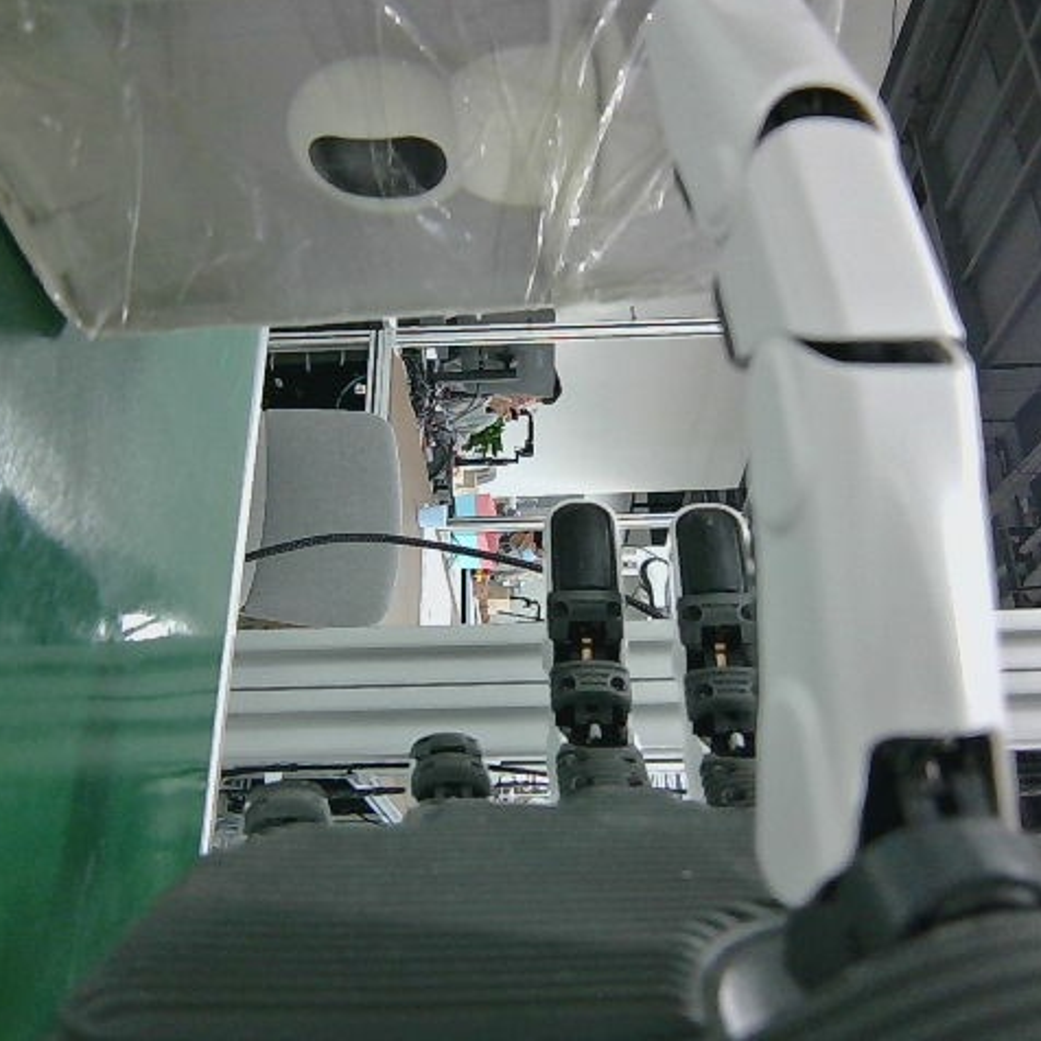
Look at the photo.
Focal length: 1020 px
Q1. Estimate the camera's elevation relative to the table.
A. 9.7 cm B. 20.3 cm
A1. A

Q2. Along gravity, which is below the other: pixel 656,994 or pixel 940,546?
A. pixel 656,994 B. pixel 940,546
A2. A

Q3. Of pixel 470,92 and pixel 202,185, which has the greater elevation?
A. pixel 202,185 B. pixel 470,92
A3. B

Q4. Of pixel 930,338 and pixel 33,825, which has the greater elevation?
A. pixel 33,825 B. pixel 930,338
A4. B

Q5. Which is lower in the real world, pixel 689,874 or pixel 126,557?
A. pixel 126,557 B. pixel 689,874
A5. A

